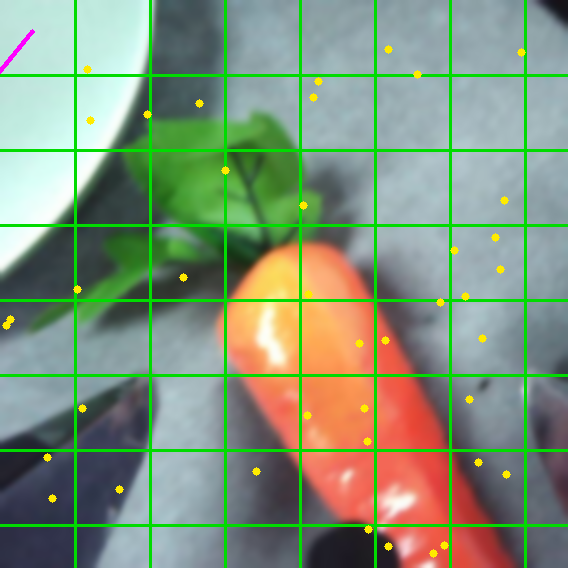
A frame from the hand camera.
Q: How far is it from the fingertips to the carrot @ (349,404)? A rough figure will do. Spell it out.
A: One centimetre.
